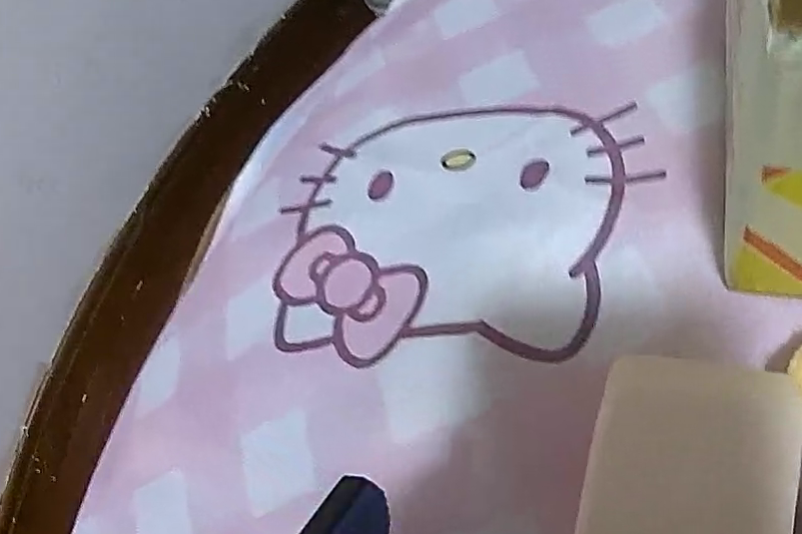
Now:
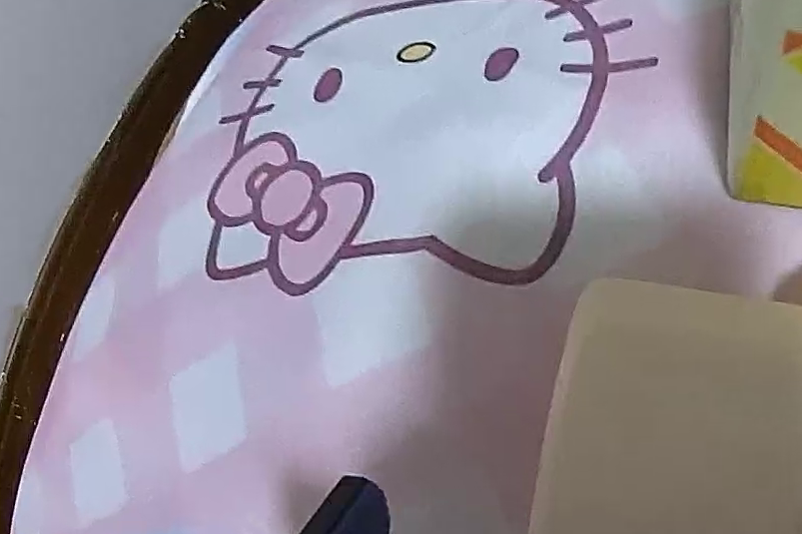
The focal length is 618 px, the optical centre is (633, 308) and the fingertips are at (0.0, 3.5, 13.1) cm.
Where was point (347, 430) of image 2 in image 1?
[408, 479]
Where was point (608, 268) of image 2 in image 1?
[631, 348]
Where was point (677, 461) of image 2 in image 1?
[688, 491]
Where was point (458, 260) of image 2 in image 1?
[504, 341]
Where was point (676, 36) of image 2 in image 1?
[681, 148]
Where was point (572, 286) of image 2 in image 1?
[603, 363]
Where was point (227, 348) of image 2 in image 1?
[296, 410]
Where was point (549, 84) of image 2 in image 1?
[576, 193]
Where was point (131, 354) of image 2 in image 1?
[199, 413]
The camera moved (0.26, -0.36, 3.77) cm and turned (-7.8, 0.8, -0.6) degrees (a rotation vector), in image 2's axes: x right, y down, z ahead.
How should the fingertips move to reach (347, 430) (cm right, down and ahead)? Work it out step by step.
In image 1: (408, 479)
Lens distortion: too large to triangulate
Depth ≈ 15.6 cm
Right of the camera ≈ -7.9 cm
Down from the camera ≈ 3.4 cm
Offset = (right, down, depth) - fingertips = (-7.9, 3.4, 15.6) - (0.0, 3.5, 13.1) = (-7.9, -0.1, 2.5) cm
Between the fingers? no
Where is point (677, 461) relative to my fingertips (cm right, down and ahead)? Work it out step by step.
In image 1: (688, 491)
Lens distortion: small
Without the rotation = (688, 491) rotated by (7.8, -0.8, 0.6) degrees = (676, 403)
Disparity in y = 403 - 461 = -58 px
Pixels from centre = 403 - 308 = 95 px
Depth = (focal length · move down - pixels from centre · move ahead) / disparity = (618 · (-0.36) - 95 · 3.77) / (-58) = (-222.48 - 358.15) / (-58) = -580.63 / (-58) = 10.0 cm
Right of the camera = (x - centre x) · depth / focal length = (677 - 633) · 10.0 / 618 = 0.7 cm
Down from the camera = (y - centre y) · depth / focal length = (461 - 308) · 10.0 / 618 = 2.5 cm
Offset = (right, down, depth) - fingertips = (0.7, 2.5, 10.0) - (0.0, 3.5, 13.1) = (0.7, -1.0, -3.1) cm
Between the fingers? maybe
